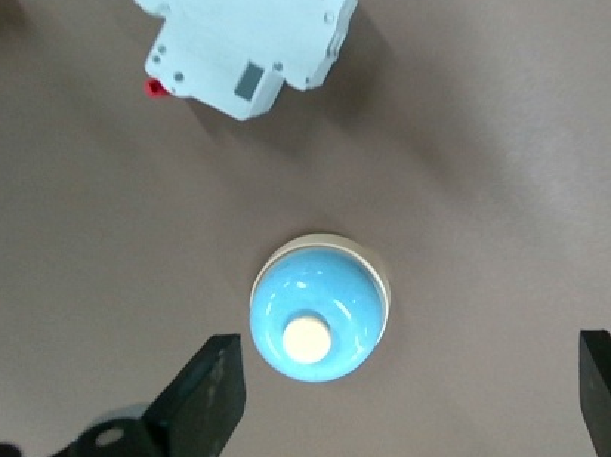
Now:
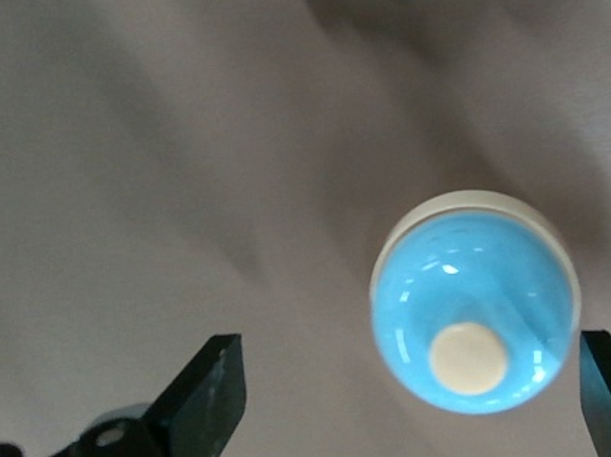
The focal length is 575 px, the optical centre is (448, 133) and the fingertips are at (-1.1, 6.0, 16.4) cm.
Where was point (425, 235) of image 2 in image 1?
[283, 265]
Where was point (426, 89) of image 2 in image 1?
[282, 171]
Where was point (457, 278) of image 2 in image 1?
[302, 290]
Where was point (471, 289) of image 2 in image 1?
[310, 297]
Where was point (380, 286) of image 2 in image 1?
[254, 299]
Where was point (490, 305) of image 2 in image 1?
[324, 306]
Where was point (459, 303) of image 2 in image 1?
[303, 307]
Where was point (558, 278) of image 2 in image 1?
[371, 288]
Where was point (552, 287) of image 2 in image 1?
[366, 294]
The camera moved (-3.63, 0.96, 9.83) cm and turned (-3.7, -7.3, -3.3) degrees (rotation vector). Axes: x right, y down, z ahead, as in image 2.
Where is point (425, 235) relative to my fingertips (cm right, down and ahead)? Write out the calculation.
In image 1: (283, 265)
Lens distortion: small
Without the rotation = (283, 265) rotated by (3.7, 7.3, 3.3) degrees = (355, 216)
Shift in x = 355 - 425 = -70 px
Pixels from centre = 355 - 448 = -93 px
Depth = (focal length * move right - pixels from centre * move ahead) / shift = (575 * (-3.63) - (-93) * 9.83) / (-70) = (-2087.25 - (-914.19)) / (-70) = -1173.06 / (-70) = 16.8 cm
Right of the camera = (x - centre x) * depth / focal length = (425 - 448) * 16.8 / 575 = -0.7 cm
Down from the camera = (y - centre y) * depth / focal length = (235 - 133) * 16.8 / 575 = 3.0 cm
Offset = (right, down, depth) - fingertips = (-0.7, 3.0, 16.8) - (-1.1, 6.0, 16.4) = (0.4, -3.0, 0.4) cm
Between the fingers? no
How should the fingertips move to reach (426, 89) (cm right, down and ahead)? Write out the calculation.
In image 1: (282, 171)
Lens distortion: small
Without the rotation = (282, 171) rotated by (3.7, 7.3, 3.3) degrees = (358, 126)
Shift in x = 358 - 426 = -68 px
Pixels from centre = 358 - 448 = -90 px
Depth = (focal length * move right - pixels from centre * move ahead) / shift = (575 * (-3.63) - (-90) * 9.83) / (-68) = (-2087.25 - (-884.7)) / (-68) = -1202.55 / (-68) = 17.7 cm
Right of the camera = (x - centre x) * depth / focal length = (426 - 448) * 17.7 / 575 = -0.7 cm
Down from the camera = (y - centre y) * depth / focal length = (89 - 133) * 17.7 / 575 = -1.4 cm
Offset = (right, down, depth) - fingertips = (-0.7, -1.4, 17.7) - (-1.1, 6.0, 16.4) = (0.4, -7.4, 1.3) cm
Between the fingers? no
